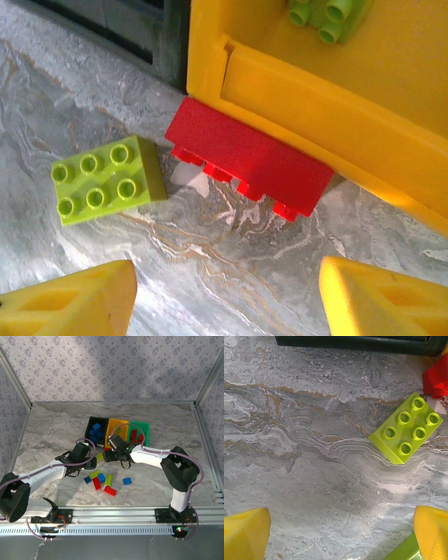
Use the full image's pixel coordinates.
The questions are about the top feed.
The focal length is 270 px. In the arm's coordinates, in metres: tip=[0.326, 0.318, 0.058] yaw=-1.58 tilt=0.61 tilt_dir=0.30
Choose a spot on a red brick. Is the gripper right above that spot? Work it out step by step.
Red brick: at (249, 169)
Going straight down, the gripper lands at: (244, 253)
Offset right in the image ≈ 0.008 m
Offset up in the image ≈ 0.036 m
Image right, in the arm's axes = (cos(yaw), sin(yaw)) = (cos(-1.58), sin(-1.58)) = (-0.009, -1.000)
Image up, in the arm's axes = (-sin(yaw), cos(yaw)) = (1.000, -0.009)
Move = offset right × image right + offset up × image up = 0.008 × (-0.009, -1.000) + 0.036 × (1.000, -0.009) = (0.036, -0.008) m
Goal = tip + move = (0.326, 0.318) + (0.036, -0.008) = (0.362, 0.310) m
Distance to move = √(0.036² + (-0.008)²) = 0.037 m
Lined up (within 0.02 m)? 0.037 ≥ 0.02, so no
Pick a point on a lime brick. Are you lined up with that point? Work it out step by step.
Lime brick: at (329, 14)
Going straight down, the gripper lands at: (244, 253)
Offset right in the image ≈ 0.040 m
Offset up in the image ≈ 0.095 m
Image right, in the arm's axes = (cos(yaw), sin(yaw)) = (cos(-1.58), sin(-1.58)) = (-0.009, -1.000)
Image up, in the arm's axes = (-sin(yaw), cos(yaw)) = (1.000, -0.009)
Move = offset right × image right + offset up × image up = 0.040 × (-0.009, -1.000) + 0.095 × (1.000, -0.009) = (0.095, -0.041) m
Goal = tip + move = (0.326, 0.318) + (0.095, -0.041) = (0.421, 0.277) m
Distance to move = √(0.095² + (-0.041)²) = 0.103 m
Lined up (within 0.02 m)? 0.103 ≥ 0.02, so no
